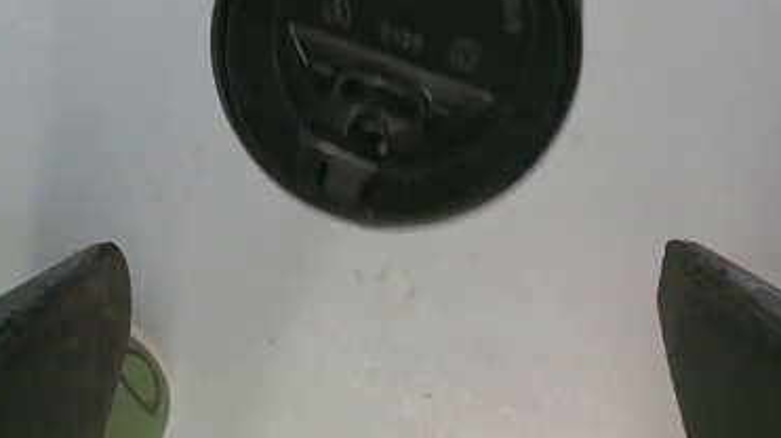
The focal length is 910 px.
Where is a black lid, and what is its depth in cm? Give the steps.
Location: (394, 20)
Edges: (213, 41), (579, 41)
Apparent size = 579 - 213 = 366 px
Real size ≈ 8.6 cm
Depth = focal length × real size / apparent size = 910 × 8.6 / 366 = 21.4 cm
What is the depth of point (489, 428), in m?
0.363
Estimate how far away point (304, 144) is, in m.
0.215
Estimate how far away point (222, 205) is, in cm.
34.1
